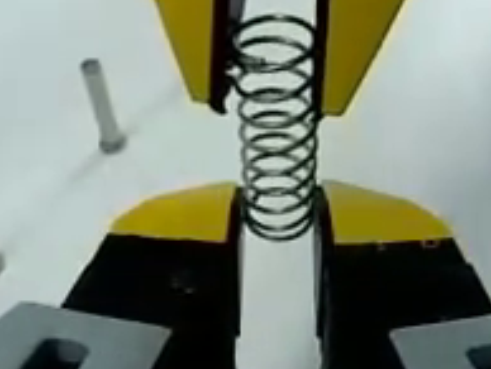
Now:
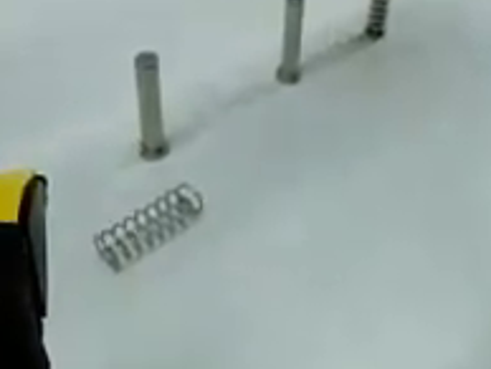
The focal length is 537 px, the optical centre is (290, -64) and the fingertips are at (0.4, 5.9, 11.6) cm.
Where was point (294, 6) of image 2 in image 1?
[96, 74]
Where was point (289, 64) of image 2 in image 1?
[109, 132]
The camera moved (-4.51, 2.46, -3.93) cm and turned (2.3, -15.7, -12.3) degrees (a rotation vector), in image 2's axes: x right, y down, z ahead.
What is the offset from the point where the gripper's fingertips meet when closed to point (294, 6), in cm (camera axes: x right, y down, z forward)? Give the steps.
Match in image 1: (96, 74)
Lens distortion: too large to triangulate
Estimated depth ≈ 31.6 cm
Right of the camera = (x - centre x) * depth / focal length = (294 - 290) * 31.6 / 537 = 0.2 cm
Down from the camera = (y - centre y) * depth / focal length = (6 - (-64)) * 31.6 / 537 = 4.1 cm
Offset = (right, down, depth) - fingertips = (0.2, 4.1, 31.6) - (0.4, 5.9, 11.6) = (-0.2, -1.8, 20.0) cm
Would closing now pinch that exact spot? no
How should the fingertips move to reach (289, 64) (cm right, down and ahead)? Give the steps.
Match in image 1: (109, 132)
Lens distortion: too large to triangulate
Estimated depth ≈ 33.0 cm
Right of the camera ≈ -0.1 cm
Down from the camera ≈ 8.1 cm
Offset = (right, down, depth) - fingertips = (-0.1, 8.1, 33.0) - (0.4, 5.9, 11.6) = (-0.5, 2.2, 21.4) cm
Would closing now pinch that exact spot? no
